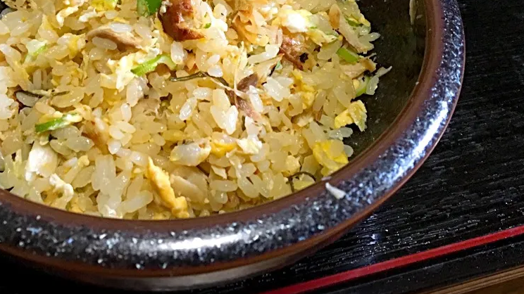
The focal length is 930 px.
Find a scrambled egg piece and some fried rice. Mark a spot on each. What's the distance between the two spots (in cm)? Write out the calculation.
Scrambled egg piece: at (167, 190), depth ~ 30.7 cm
Fried rice: at (164, 71), depth ~ 33.8 cm
Offset across the image ~ 3.8 cm
Depth offset = 33.8 - 30.7 = 3.1 cm
Total distance = sqrt(offset across the image**2 + depth offset**2) = sqrt(3.8**2 + 3.1**2) = 4.9 cm
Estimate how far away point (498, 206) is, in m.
0.337
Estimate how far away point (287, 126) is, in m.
0.338
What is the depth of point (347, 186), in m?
0.286
